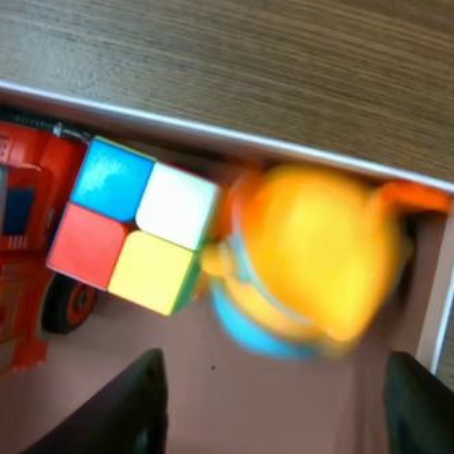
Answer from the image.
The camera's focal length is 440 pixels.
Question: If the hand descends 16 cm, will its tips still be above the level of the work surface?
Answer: No.

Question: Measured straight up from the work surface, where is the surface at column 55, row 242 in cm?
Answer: 5.2

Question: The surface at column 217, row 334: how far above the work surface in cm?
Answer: 0.0

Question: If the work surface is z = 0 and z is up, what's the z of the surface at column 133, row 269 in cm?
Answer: 5.1

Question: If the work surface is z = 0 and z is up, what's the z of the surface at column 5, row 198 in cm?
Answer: 6.7

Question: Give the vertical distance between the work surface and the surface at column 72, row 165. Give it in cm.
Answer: 4.4

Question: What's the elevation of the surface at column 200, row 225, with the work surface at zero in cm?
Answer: 5.2

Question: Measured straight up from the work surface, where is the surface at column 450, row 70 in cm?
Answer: 0.0

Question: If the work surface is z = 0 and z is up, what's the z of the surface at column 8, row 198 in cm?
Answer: 6.5

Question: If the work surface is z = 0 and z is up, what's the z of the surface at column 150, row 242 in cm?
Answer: 5.1

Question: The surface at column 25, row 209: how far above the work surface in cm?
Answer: 5.7

